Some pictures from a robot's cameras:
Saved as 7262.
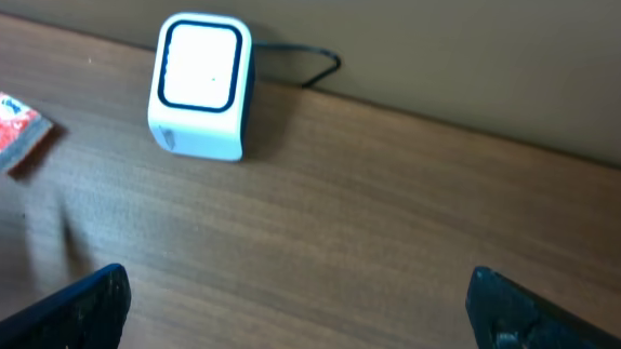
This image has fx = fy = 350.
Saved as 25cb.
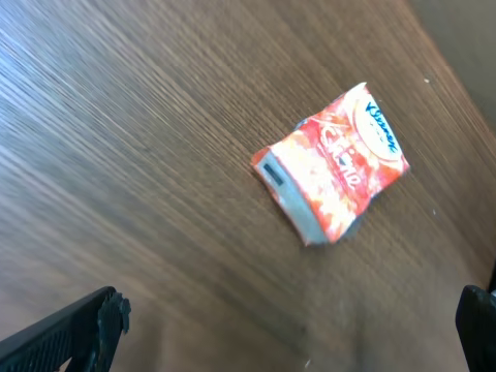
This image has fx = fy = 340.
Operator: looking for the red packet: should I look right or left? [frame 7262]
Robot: left
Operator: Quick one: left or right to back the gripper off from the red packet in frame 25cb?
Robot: left
